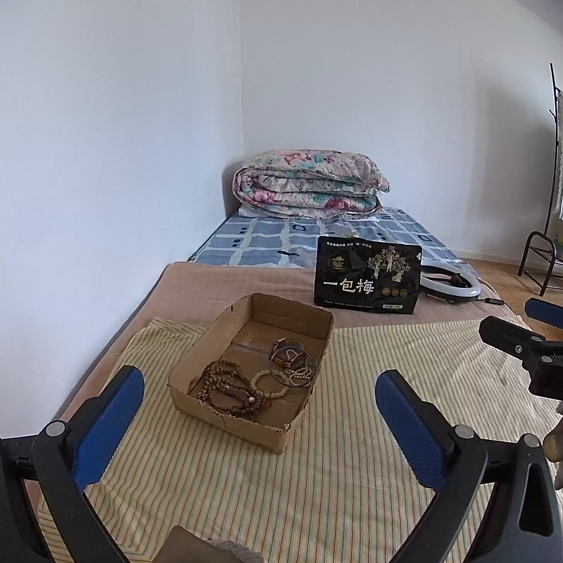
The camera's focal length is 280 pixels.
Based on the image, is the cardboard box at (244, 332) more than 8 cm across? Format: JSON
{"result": true}
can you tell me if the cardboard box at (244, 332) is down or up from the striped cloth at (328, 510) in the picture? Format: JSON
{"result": "up"}
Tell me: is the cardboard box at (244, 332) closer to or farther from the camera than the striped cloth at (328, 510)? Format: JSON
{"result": "farther"}
